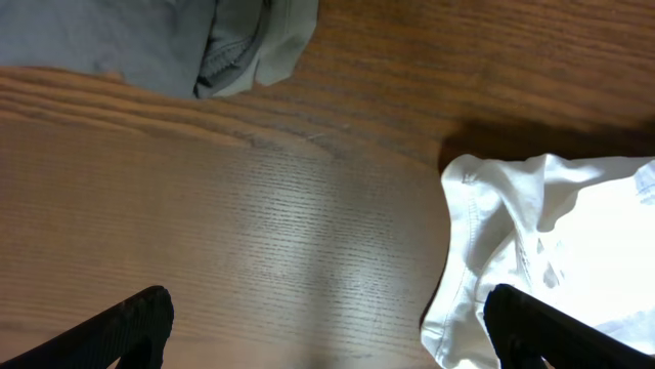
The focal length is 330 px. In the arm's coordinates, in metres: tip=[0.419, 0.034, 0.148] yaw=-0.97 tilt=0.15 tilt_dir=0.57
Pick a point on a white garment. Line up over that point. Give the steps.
White garment: pixel (554, 214)
Where the gripper would land: (328, 166)
Error right in the image ≈ 0.143 m
Error up in the image ≈ -0.018 m
Image right, in the arm's axes = (cos(yaw), sin(yaw)) = (cos(-0.97), sin(-0.97)) = (0.565, -0.825)
Image up, in the arm's axes = (-sin(yaw), cos(yaw)) = (0.825, 0.565)
Move = error right × image right + error up × image up = 0.143 × (0.565, -0.825) + (-0.018) × (0.825, 0.565) = (0.066, -0.128) m
Target = tip + move = (0.419, 0.034) + (0.066, -0.128) = (0.485, -0.094) m
Length of the move = √(0.066² + (-0.128)²) = 0.144 m
Lined up already (within 0.02 m)? 0.144 ≥ 0.02, so no
